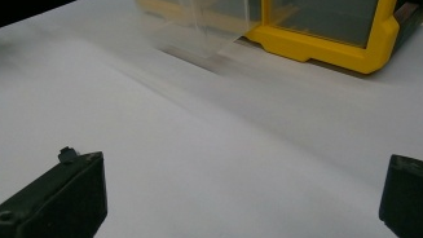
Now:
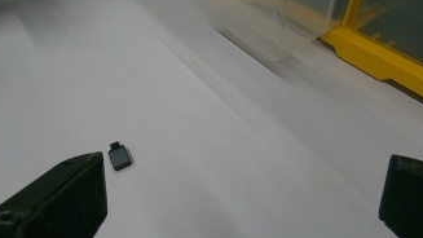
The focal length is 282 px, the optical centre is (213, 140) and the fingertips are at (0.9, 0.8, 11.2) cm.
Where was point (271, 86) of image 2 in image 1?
[209, 82]
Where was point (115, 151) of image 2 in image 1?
[65, 154]
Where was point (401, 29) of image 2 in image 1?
[313, 19]
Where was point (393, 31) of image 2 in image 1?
[307, 22]
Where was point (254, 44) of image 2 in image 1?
[186, 49]
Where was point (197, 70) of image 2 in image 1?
[142, 81]
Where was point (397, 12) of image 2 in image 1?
[308, 9]
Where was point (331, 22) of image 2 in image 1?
[251, 23]
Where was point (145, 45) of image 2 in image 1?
[94, 70]
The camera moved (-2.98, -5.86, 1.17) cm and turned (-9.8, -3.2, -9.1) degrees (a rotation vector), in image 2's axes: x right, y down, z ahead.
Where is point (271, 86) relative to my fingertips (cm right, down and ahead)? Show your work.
In image 1: (209, 82)
Lens distortion: small
With the camera's turn undone = (209, 82) rotated by (9.8, 3.2, 9.1) degrees = (239, 31)
Shift in y = 31 - 86 = -55 px
Pixels from centre = 31 - 140 = -109 px
Depth = (focal length * move down - pixels from centre * move ahead) / shift = (282 * (-5.86) - (-109) * 1.17) / (-55) = (-1652.52 - (-127.53)) / (-55) = -1524.99 / (-55) = 27.7 cm
Right of the camera = (x - centre x) * depth / focal length = (271 - 213) * 27.7 / 282 = 5.7 cm
Down from the camera = (y - centre y) * depth / focal length = (86 - 140) * 27.7 / 282 = -5.3 cm
From the fingertips = (right, down, depth) - fingertips = (5.7, -5.3, 27.7) - (0.9, 0.8, 11.2) = (4.8, -6.1, 16.5) cm
Between the fingers? no
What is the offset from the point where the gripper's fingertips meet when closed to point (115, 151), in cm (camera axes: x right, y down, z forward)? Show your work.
In image 1: (65, 154)
Lens distortion: small
With the camera's turn undone = (65, 154) rotated by (9.8, 3.2, 9.1) degrees = (86, 84)
Shift in y = 84 - 151 = -67 px
Pixels from centre = 84 - 140 = -56 px
Depth = (focal length * move down - pixels from centre * move ahead) / shift = (282 * (-5.86) - (-56) * 1.17) / (-67) = (-1652.52 - (-65.52)) / (-67) = -1587 / (-67) = 23.7 cm
Right of the camera = (x - centre x) * depth / focal length = (115 - 213) * 23.7 / 282 = -8.2 cm
Down from the camera = (y - centre y) * depth / focal length = (151 - 140) * 23.7 / 282 = 0.9 cm
From the fingertips = (right, down, depth) - fingertips = (-8.2, 0.9, 23.7) - (0.9, 0.8, 11.2) = (-9.1, 0.1, 12.5) cm
Between the fingers? no
